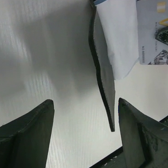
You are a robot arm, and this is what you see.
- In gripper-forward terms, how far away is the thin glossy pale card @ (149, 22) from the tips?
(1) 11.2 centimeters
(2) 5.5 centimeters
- 1
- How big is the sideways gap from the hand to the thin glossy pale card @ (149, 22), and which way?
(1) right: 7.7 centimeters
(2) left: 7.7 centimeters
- 1
